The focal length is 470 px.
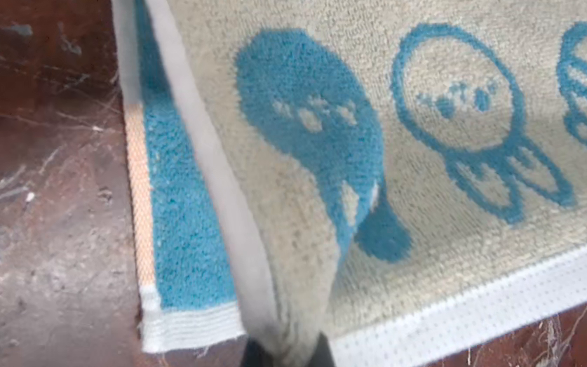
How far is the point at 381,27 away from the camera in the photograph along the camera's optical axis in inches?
5.99

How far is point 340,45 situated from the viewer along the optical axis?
14.4 centimetres

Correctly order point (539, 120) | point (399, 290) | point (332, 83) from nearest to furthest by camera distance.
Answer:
point (399, 290), point (332, 83), point (539, 120)

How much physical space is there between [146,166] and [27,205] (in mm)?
35

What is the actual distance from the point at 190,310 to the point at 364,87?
0.097m

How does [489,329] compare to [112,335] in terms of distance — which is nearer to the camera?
[489,329]

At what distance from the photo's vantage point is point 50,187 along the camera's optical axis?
143 mm

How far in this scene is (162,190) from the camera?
15.9cm

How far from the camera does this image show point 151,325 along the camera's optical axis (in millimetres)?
175

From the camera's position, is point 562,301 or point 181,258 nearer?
point 562,301

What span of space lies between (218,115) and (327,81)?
3.9cm

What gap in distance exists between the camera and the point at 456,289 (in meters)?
0.124

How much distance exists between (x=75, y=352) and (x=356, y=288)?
0.342ft

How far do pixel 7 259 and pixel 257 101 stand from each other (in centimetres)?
8.9

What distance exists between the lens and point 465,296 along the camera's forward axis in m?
0.125

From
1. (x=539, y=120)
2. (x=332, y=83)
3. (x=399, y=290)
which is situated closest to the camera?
(x=399, y=290)

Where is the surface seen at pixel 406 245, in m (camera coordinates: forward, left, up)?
(0.126, -0.029, -0.014)

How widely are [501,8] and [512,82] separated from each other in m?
0.028

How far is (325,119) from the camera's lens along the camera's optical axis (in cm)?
13.0

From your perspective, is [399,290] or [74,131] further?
[74,131]

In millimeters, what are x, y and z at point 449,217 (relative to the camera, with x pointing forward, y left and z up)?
(135, -43, -8)

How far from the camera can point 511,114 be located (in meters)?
0.166

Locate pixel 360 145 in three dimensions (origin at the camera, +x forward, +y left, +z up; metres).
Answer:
(0.131, -0.019, 0.010)
